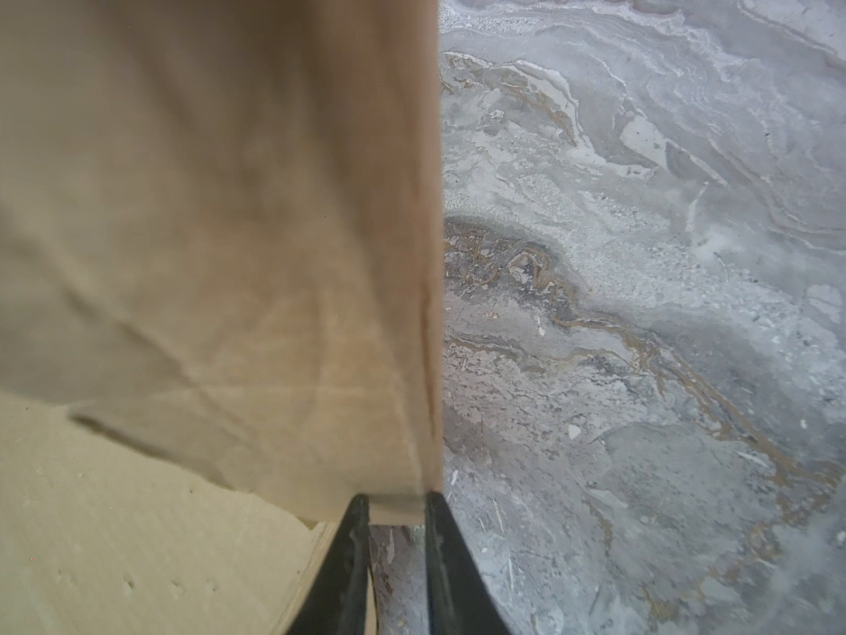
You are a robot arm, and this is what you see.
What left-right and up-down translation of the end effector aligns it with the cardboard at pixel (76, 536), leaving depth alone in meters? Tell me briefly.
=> 0.164 meters to the left and 0.094 meters down, then it's aligned.
